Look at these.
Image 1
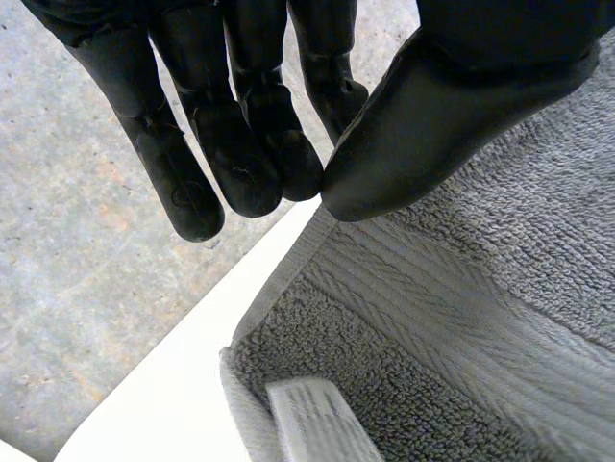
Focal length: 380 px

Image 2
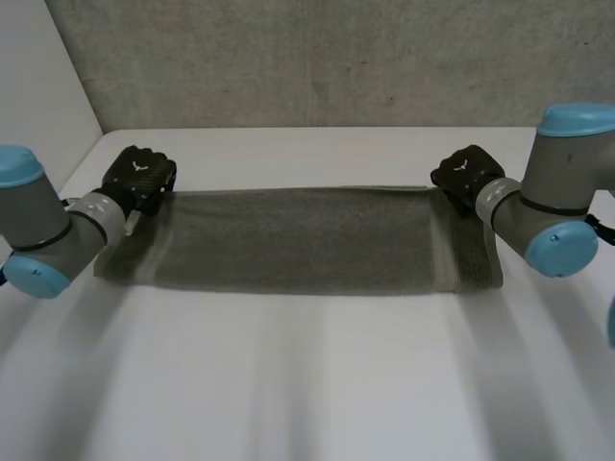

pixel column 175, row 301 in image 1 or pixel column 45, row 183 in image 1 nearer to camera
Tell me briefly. Pixel column 45, row 183 in image 1 is the nearer one.
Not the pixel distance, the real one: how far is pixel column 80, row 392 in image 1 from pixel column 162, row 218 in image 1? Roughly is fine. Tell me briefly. Roughly 23 cm in a straight line.
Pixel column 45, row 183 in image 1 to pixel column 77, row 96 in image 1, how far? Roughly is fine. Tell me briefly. I'd say 11 cm.
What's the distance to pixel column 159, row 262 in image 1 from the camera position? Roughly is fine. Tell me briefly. Close to 48 cm.
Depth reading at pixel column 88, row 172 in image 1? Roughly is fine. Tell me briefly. Its depth is about 45 cm.
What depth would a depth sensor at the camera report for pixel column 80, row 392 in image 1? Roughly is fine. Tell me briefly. 45 cm from the camera.
